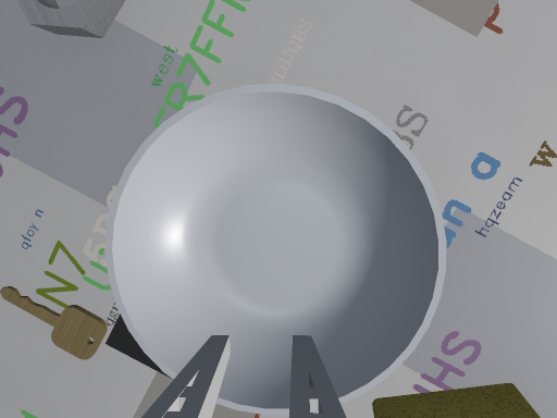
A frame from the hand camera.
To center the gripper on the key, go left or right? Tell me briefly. Left, I think.
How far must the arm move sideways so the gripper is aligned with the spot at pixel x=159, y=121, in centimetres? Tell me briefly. For the spot at pixel x=159, y=121: 5.7 centimeters left.
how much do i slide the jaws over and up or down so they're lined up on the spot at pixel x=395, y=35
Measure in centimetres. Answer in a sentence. Shift it 5.0 centimeters right and 9.0 centimeters up.
